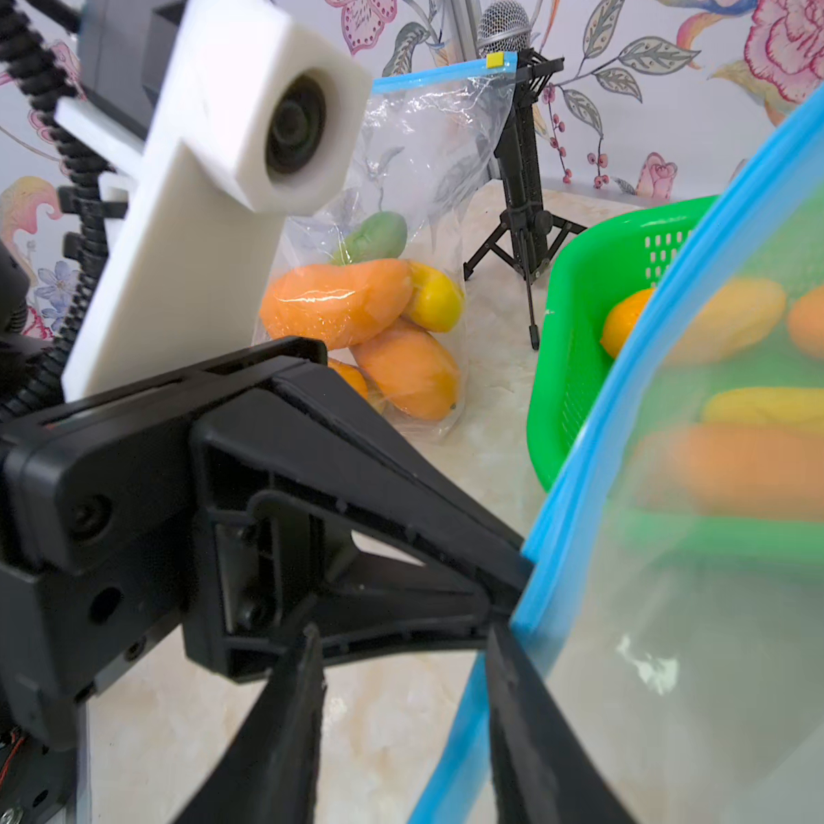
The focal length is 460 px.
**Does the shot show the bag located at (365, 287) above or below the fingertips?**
The bag located at (365, 287) appears above the fingertips in the shot.

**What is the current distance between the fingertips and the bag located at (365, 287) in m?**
The bag located at (365, 287) is 0.29 m away.

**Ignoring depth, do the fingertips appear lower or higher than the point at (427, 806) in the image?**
In the image, the fingertips appear higher than the point at (427, 806).

